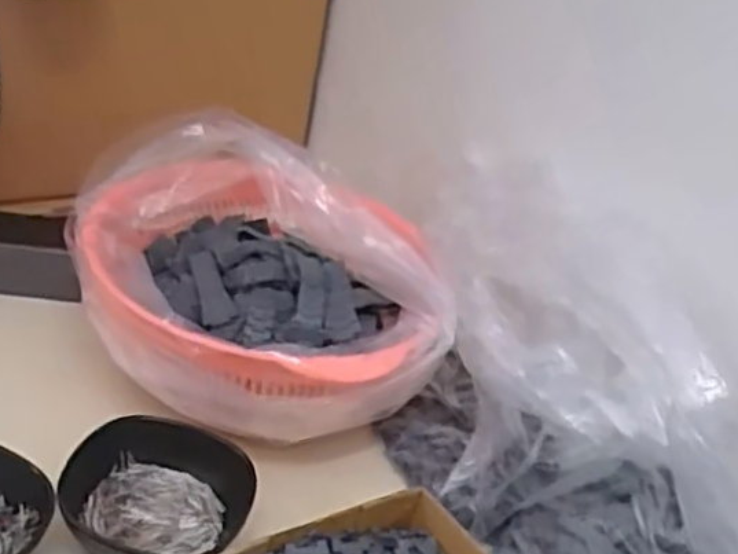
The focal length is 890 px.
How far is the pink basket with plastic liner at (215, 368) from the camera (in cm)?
64.0
